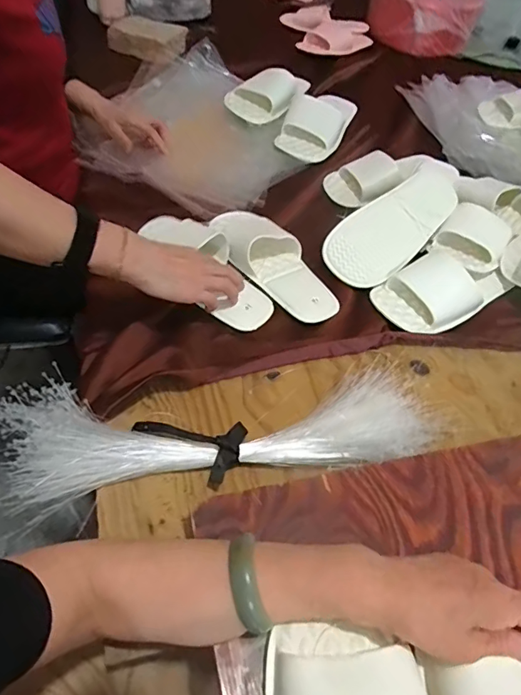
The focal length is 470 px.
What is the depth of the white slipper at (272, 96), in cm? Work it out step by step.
Edge pixels: (237, 116), (297, 77)
Physical span across the view ≈ 14.3 cm
Apparent span = sqrt((297 - 237)^2 + (116 - 77)^2) = 72 px
Distance from the camera = focal length * physical span / apparent span = 470 * 14.3 / 72 = 93.3 cm
